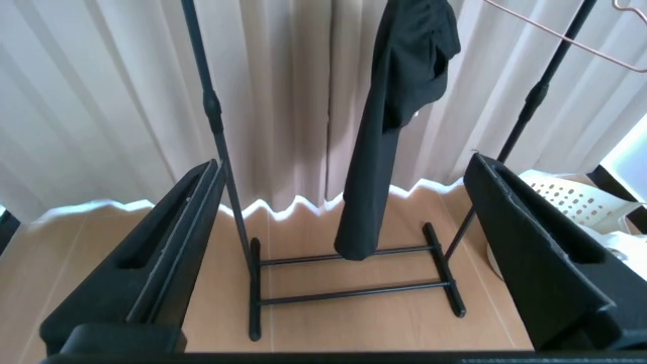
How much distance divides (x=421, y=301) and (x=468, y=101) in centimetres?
81.0

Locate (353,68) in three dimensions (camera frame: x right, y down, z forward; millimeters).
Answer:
(117, -395, 1135)

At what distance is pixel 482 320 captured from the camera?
4.001ft

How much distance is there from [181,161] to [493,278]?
1352mm

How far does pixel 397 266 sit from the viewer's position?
137.1cm

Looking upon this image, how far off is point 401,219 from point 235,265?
774mm

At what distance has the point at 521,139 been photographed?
4.901 feet

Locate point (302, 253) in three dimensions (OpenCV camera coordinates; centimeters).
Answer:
(-7.2, 30.4, 141.0)

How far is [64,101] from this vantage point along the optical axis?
1090mm

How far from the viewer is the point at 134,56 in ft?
3.268

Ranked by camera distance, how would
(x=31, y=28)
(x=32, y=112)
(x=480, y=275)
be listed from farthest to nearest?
(x=480, y=275) → (x=32, y=112) → (x=31, y=28)

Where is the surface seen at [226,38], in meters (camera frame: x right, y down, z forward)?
(-0.280, -0.434, 0.991)

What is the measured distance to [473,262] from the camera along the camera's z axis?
1388 mm

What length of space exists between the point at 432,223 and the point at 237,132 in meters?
0.958

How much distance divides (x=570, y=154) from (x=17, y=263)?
258.0 cm

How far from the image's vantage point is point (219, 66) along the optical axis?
1.051m

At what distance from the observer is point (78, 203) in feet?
4.836

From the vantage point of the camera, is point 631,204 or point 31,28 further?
point 631,204

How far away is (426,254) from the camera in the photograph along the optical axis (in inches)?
55.51

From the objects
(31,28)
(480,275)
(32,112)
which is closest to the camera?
(31,28)

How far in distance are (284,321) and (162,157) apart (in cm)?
78.9

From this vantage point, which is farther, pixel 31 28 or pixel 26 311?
pixel 26 311

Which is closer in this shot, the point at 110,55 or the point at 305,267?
the point at 110,55
